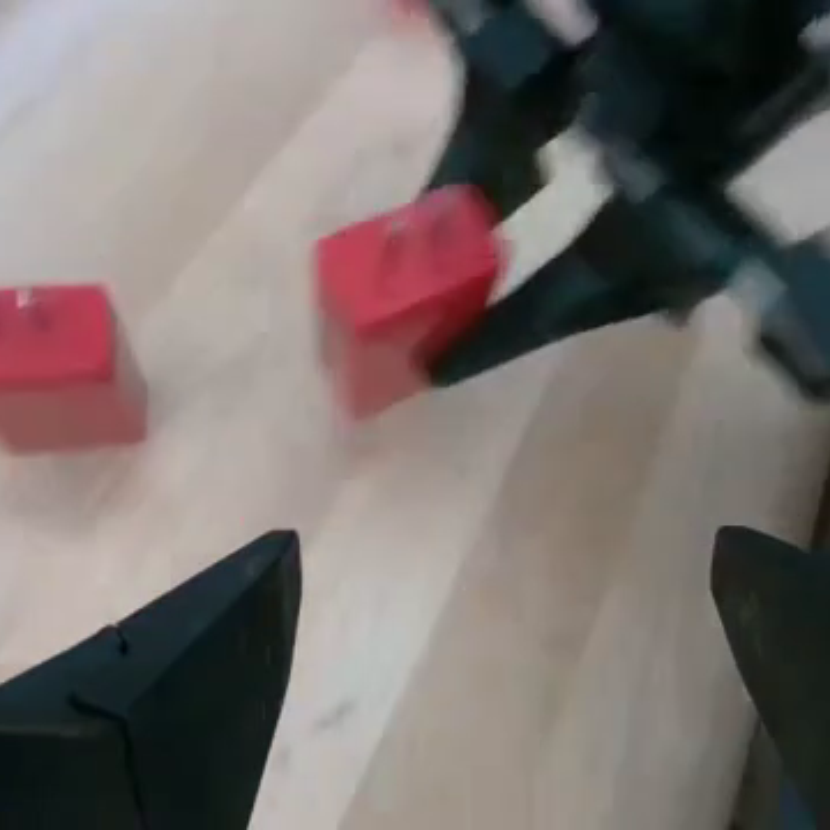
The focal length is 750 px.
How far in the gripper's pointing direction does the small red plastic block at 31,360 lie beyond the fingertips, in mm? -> 96 mm
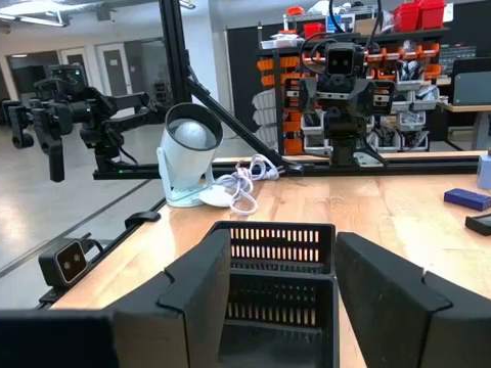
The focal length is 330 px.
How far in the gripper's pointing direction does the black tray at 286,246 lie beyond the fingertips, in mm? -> 268 mm
